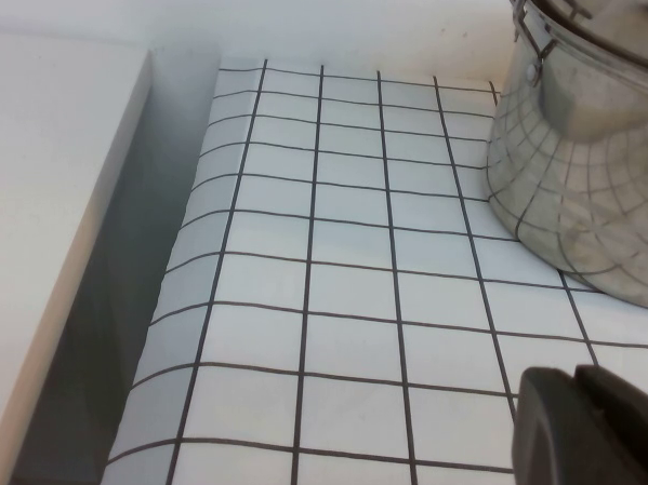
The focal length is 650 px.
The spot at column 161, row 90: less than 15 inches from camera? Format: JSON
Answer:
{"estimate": false}
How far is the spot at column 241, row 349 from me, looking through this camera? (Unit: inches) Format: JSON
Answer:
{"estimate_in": 12.2}
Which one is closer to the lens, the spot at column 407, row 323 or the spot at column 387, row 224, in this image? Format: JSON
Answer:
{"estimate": "spot at column 407, row 323"}
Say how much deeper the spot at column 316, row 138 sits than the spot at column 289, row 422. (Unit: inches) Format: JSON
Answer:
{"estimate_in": 7.3}
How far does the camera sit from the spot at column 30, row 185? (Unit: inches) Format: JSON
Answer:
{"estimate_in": 15.7}
